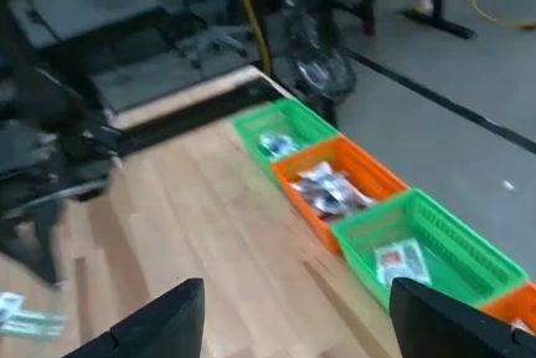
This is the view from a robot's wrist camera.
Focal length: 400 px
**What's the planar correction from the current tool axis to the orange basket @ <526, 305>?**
right: 21.3cm, down: 13.0cm

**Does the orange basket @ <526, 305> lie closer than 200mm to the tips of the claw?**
nope

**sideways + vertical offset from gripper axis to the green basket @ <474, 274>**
right: 19.7cm, down: 13.1cm

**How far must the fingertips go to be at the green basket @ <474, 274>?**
35.1cm

